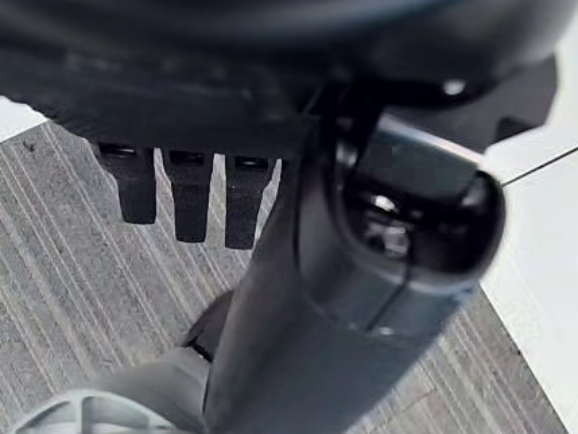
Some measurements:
- Tell me the distance between the camera and the spot at (77, 4). (in mm) No need to be exact.
- 42 mm
- depth of the spot at (123, 243)
(in mm) No need to be exact.
- 566 mm
- Between the spot at (359, 266) and the spot at (574, 166), what's the distance (mm)? No need to be exact.
- 529 mm
- Is the spot at (142, 233) nearer to the point the photo was taken from than the spot at (574, 166)? Answer yes or no.
- No
- Between the spot at (77, 4) and the spot at (337, 240), what's the distance (mm)? No need to be exact.
- 39 mm
- Compute the depth of the spot at (359, 266) in camera coordinates. (in mm) No need to be exact.
- 53 mm
- Work out how far the spot at (77, 291) is from the camera's viewpoint. (in mm) No need to be exact.
- 552 mm
- What is the distance between the camera and the spot at (337, 240) (mm)? No need to be exact.
- 54 mm
